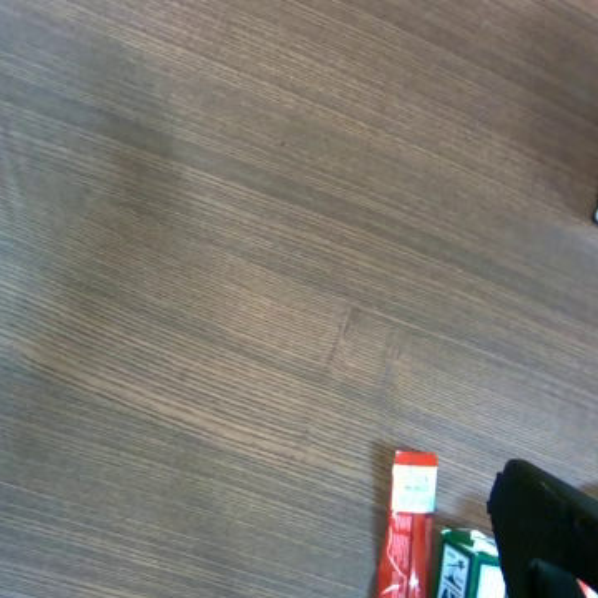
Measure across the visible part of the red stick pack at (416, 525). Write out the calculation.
Physical size ≈ 2.6 cm
Edge pixels: (388, 524), (433, 526)
Size in the image = √((433 − 388)² + (526 − 524)²) = 45 px
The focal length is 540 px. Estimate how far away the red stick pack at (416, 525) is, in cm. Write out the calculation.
Distance from the camera = focal length × physical size ÷ size in the image = 540 × 2.6 ÷ 45 = 31.2 cm
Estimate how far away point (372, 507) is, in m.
0.304
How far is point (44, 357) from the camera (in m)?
0.284
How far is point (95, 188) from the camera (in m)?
0.301
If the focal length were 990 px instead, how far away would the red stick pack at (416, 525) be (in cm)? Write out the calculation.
Distance from the camera = focal length × physical size ÷ size in the image = 990 × 2.6 ÷ 45 = 57.2 cm
